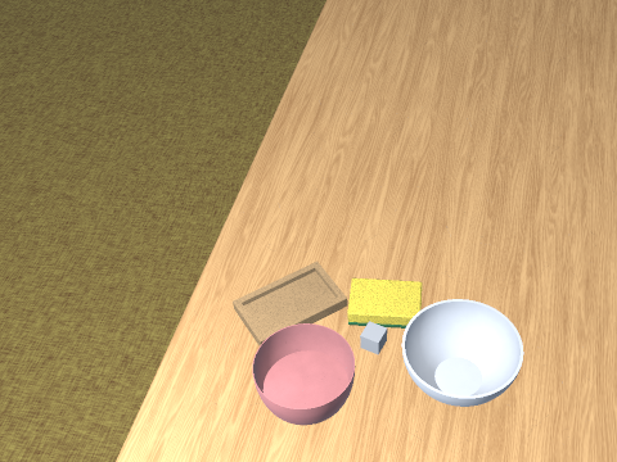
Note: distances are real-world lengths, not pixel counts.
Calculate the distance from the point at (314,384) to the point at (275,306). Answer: 134 mm
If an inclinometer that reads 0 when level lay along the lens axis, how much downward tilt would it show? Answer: 46°
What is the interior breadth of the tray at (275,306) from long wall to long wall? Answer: 62 mm
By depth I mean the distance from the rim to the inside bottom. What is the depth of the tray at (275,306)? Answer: 8 mm
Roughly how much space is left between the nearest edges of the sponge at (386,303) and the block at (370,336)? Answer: 10 mm
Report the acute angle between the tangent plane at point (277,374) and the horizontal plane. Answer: 1°
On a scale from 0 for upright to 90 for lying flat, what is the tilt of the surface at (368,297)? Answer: 90°
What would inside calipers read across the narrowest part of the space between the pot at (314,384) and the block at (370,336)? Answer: 30 mm
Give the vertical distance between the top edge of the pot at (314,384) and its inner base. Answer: 46 mm
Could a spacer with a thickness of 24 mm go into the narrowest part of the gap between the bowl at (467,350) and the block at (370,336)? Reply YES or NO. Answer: YES
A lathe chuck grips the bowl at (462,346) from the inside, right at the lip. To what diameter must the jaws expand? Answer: 137 mm
